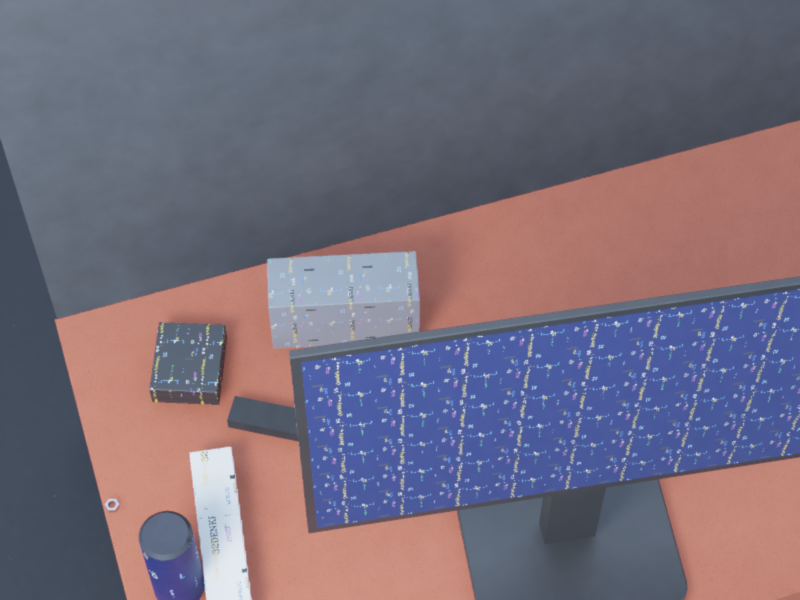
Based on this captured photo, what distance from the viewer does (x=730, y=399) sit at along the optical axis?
1.618 meters

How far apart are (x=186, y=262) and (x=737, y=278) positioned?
85.9cm

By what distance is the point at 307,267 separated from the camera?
1942mm

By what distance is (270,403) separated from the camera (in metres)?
1.933

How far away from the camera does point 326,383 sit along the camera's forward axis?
1468mm

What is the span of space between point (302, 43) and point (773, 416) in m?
0.853

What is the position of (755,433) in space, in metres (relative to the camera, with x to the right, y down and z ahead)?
(0.340, 0.128, 1.688)

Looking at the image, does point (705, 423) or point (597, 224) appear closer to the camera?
point (705, 423)

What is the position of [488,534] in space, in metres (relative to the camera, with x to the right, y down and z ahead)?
(0.093, 0.246, 1.857)

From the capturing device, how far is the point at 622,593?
1.821 m

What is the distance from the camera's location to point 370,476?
1.626 m

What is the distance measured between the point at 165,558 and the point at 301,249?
956 mm

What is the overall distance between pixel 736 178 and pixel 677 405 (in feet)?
1.900

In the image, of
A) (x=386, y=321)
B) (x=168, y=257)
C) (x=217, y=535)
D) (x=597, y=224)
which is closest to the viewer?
(x=217, y=535)

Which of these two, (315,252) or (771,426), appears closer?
(771,426)

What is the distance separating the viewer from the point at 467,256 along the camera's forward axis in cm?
205.5

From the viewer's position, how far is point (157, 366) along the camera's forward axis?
1943mm

